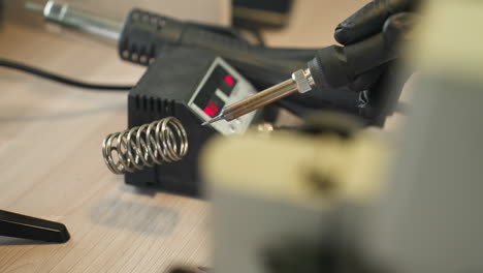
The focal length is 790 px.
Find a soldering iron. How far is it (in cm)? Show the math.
Position in the image: (319, 74)
Edges: (203, 124), (391, 46)
Size in the image = √((391 − 203)² + (124 − 46)²) = 204 px
Real size ≈ 13.0 cm
Distance from the camera = focal length × real size ÷ size in the image = 790 × 13.0 ÷ 204 = 50.3 cm
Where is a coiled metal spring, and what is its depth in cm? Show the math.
Position in the image: (146, 146)
Edges: (103, 156), (186, 134)
Size in the image = √((186 − 103)² + (156 − 134)²) = 86 px
Real size ≈ 6.3 cm
Distance from the camera = focal length × real size ÷ size in the image = 790 × 6.3 ÷ 86 = 57.9 cm
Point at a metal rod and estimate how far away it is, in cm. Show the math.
Position in the image: (267, 96)
Edges: (201, 124), (311, 77)
Size in the image = √((311 − 201)² + (124 − 77)²) = 120 px
Real size ≈ 7.9 cm
Distance from the camera = focal length × real size ÷ size in the image = 790 × 7.9 ÷ 120 = 52.0 cm
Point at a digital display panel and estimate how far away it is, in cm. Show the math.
Position in the image: (211, 91)
Edges: (203, 112), (226, 71)
Size in the image = √((226 − 203)² + (112 − 71)²) = 47 px
Real size ≈ 3.7 cm
Distance from the camera = focal length × real size ÷ size in the image = 790 × 3.7 ÷ 47 = 62.2 cm
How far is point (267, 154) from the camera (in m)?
0.381
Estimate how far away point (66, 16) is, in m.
0.761
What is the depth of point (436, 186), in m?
0.366
